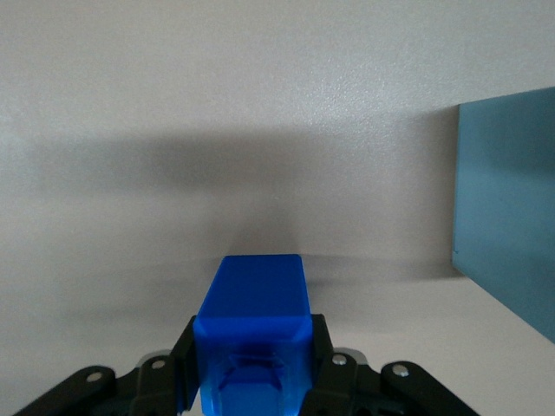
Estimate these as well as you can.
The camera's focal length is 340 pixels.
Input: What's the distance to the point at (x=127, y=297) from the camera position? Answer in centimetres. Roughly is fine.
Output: 20 centimetres
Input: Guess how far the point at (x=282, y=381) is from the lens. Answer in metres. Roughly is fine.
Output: 0.12 metres
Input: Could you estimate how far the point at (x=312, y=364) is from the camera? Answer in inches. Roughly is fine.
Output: 5 inches
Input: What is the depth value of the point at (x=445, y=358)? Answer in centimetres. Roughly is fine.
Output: 21 centimetres
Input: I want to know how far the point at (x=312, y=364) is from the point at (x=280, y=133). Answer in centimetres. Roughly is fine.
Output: 11 centimetres
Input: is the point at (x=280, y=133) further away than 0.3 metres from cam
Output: no
